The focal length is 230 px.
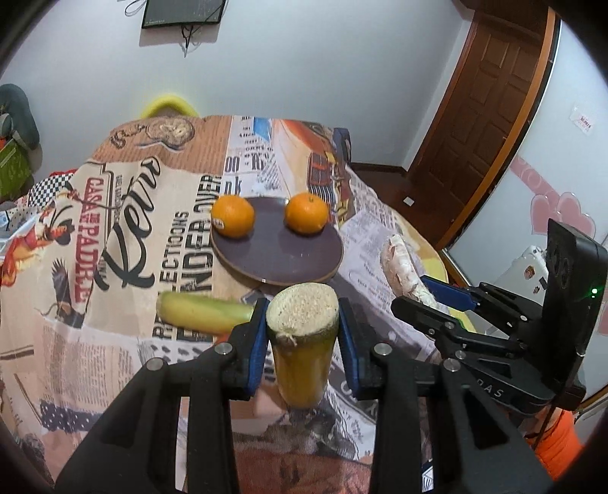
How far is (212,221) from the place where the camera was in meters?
0.298

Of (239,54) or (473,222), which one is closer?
(239,54)

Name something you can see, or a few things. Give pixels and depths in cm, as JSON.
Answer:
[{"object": "dark plate", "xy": [277, 252], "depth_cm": 33.2}]

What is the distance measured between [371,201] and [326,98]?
1203 mm

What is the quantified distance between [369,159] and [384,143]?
0.673 feet

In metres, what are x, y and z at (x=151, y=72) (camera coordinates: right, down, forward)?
(-0.781, -0.880, 0.740)

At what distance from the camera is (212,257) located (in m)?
0.290

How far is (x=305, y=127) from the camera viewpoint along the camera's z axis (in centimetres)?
61.5

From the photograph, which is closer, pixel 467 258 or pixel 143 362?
pixel 143 362

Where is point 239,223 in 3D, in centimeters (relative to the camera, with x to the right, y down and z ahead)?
(-8.5, -2.8, 29.8)

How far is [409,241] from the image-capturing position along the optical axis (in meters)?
0.447

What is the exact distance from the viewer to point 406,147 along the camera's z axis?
2.004m

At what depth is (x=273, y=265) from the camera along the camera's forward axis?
309 millimetres

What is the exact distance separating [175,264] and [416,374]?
0.948 feet

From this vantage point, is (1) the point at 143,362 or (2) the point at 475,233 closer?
(1) the point at 143,362

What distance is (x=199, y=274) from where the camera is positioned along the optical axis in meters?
0.271

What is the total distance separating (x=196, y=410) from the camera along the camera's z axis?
0.047 metres

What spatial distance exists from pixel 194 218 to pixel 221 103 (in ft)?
3.631
